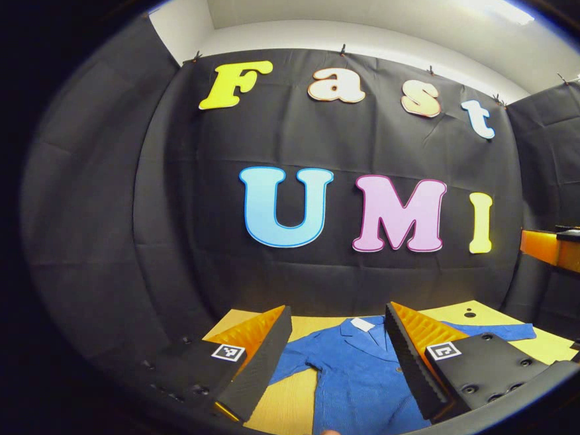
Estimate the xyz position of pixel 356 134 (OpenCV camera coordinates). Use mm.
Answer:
(236, -355, 709)

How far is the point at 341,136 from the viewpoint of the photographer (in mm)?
712

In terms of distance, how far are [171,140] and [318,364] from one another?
999mm

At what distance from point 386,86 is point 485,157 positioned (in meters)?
0.626

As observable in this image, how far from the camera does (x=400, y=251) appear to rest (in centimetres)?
70.1

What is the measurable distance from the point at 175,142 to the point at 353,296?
971 millimetres

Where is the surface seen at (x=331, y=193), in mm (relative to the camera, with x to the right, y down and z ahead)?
(140, -96, 709)

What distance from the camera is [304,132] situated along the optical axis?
71.6 centimetres

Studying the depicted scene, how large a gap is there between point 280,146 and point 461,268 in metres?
0.944

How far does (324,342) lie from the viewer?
1.850 ft

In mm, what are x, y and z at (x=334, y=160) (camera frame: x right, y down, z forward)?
(152, -230, 711)

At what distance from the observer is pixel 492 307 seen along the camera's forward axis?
2.128 feet

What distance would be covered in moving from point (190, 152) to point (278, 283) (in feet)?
2.103

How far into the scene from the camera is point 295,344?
1.824ft

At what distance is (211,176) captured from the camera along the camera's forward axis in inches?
28.32

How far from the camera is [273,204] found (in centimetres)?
70.6

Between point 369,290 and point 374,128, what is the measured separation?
2.340 ft

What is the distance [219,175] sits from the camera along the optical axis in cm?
71.9
